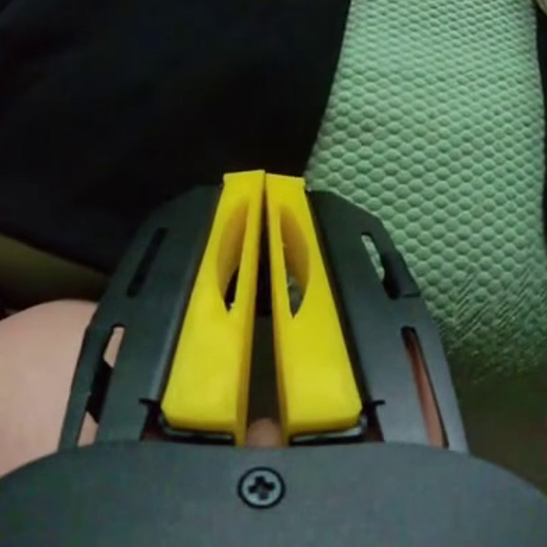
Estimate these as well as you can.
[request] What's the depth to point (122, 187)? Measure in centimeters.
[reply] 16.7 centimeters.
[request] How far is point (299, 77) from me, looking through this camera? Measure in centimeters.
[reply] 17.4 centimeters.
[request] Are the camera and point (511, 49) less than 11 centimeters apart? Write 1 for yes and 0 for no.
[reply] 0
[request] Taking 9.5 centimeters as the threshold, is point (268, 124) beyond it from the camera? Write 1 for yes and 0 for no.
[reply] 1
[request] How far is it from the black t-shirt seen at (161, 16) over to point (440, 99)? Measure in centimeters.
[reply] 15.9 centimeters.
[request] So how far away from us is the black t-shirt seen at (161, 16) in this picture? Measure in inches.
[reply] 6.8 inches.
